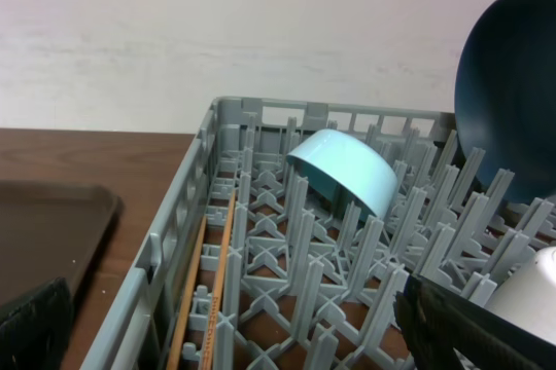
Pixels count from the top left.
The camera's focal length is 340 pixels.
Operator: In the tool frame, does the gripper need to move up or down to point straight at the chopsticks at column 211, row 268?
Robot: Shift down.
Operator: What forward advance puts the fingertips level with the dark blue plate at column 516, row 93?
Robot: Roughly 31.0 cm ahead of the tips.
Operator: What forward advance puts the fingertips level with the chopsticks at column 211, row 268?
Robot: Roughly 18.6 cm ahead of the tips.
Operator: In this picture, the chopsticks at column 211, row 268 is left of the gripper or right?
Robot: I'm going with left.
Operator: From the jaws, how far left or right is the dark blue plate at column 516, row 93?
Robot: 31.9 cm right or so.
